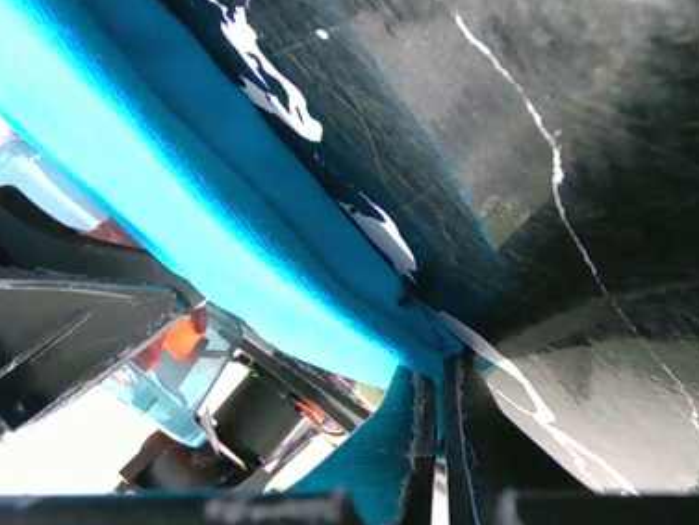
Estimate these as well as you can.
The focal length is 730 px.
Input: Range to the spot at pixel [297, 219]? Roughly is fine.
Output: Seen from the camera, the spot at pixel [297, 219] lies at a depth of 117mm.
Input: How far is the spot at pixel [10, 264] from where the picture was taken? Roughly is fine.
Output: The spot at pixel [10, 264] appears at a camera distance of 310mm.
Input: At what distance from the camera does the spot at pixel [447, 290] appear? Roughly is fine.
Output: In camera coordinates, the spot at pixel [447, 290] has a depth of 119mm.
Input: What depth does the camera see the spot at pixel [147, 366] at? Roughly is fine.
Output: The range from the camera to the spot at pixel [147, 366] is 470mm.
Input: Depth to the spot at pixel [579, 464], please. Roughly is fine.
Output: The camera depth at the spot at pixel [579, 464] is 154mm.
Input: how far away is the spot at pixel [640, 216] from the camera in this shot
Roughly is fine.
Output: The distance from the camera to the spot at pixel [640, 216] is 61mm.
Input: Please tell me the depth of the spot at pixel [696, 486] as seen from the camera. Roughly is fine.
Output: The spot at pixel [696, 486] has a depth from the camera of 109mm.
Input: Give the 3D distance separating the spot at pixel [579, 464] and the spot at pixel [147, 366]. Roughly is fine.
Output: The 3D distance between the spot at pixel [579, 464] and the spot at pixel [147, 366] comes to 361mm.
